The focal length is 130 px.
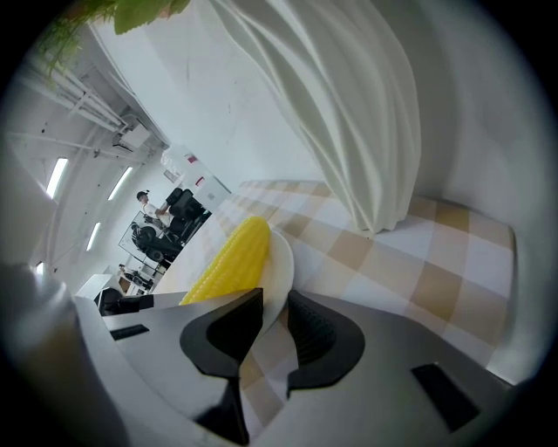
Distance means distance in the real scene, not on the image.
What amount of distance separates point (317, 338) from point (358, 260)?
0.06m

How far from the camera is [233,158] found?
39.0 cm

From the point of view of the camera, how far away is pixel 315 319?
0.219ft

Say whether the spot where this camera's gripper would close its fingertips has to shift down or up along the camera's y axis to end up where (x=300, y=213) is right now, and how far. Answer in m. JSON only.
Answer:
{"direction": "up", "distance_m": 0.069}

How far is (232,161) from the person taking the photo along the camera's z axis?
41.8 cm

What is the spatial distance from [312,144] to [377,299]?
0.332ft

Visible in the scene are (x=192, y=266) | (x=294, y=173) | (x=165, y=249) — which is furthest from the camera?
(x=165, y=249)

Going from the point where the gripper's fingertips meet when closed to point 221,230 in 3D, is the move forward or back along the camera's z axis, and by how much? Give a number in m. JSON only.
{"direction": "forward", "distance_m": 0.186}

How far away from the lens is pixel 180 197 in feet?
7.25

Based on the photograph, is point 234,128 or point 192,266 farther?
point 192,266

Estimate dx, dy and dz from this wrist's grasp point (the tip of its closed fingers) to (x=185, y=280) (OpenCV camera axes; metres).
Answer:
(-0.202, 0.073, 0.149)

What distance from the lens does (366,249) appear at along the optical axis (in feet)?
0.29

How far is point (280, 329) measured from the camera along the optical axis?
0.331 feet

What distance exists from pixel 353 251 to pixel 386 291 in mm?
38

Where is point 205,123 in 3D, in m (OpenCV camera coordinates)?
(-0.206, -0.302, 0.298)

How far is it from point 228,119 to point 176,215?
104.81 inches

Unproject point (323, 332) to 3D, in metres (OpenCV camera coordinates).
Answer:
(0.027, 0.059, 0.058)

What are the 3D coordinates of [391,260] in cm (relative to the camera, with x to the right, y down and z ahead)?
(8.1, 2.4, 7.1)

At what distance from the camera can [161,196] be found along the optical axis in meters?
3.27

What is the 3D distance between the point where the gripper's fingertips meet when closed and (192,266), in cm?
26.0

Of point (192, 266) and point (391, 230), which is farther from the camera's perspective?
point (192, 266)

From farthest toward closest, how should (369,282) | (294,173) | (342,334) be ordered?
1. (294,173)
2. (369,282)
3. (342,334)

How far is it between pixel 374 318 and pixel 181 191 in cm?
305.8

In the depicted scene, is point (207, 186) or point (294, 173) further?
point (207, 186)

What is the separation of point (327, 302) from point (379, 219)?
0.07 m

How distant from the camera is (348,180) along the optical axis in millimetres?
64

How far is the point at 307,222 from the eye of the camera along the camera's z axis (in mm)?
145
